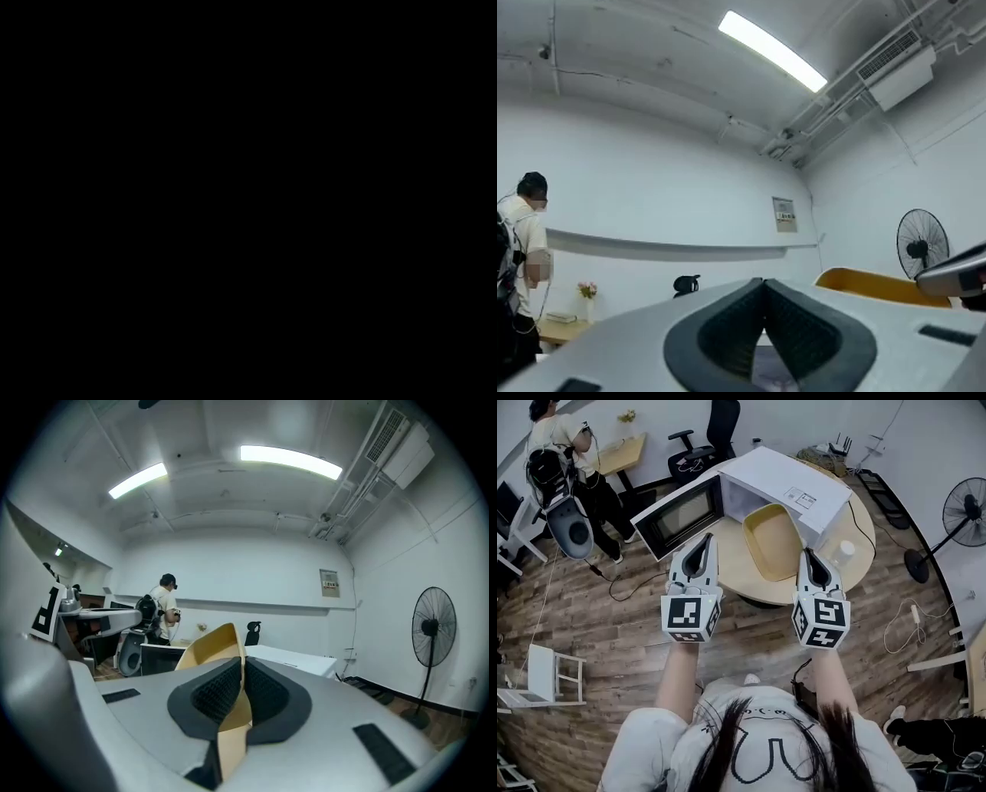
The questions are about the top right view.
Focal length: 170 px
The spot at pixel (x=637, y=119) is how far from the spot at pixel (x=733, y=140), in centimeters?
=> I get 144.5 cm.
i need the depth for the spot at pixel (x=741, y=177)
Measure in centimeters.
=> Close to 253.8 cm.
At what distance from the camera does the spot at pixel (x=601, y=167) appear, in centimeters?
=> The camera is 162.8 cm from the spot at pixel (x=601, y=167).
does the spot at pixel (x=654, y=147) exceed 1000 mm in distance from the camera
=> yes
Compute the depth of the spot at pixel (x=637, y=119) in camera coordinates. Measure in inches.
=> About 81.1 in.
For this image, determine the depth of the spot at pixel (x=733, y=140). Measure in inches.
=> Close to 109.8 in.
